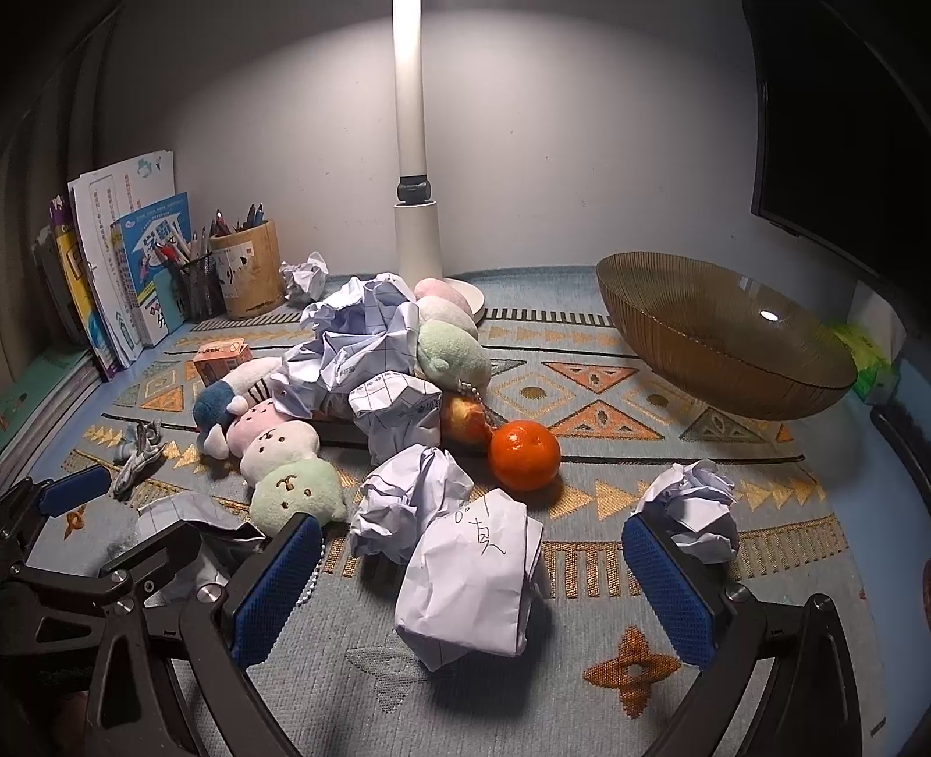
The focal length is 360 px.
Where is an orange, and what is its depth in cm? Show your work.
Location: (525, 453)
Edges: (489, 463), (559, 447)
Size in the image = √((559 - 489)² + (463 - 447)²) = 72 px
Real size ≈ 3.7 cm
Distance from the camera = focal length · real size / size in the image = 360 · 3.7 / 72 = 18.5 cm
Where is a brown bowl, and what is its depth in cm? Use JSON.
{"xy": [715, 332], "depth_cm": 33.6}
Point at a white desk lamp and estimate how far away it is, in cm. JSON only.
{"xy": [415, 211], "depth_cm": 32.1}
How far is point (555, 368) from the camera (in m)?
0.289
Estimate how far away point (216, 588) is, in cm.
6.3
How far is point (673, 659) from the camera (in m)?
0.112
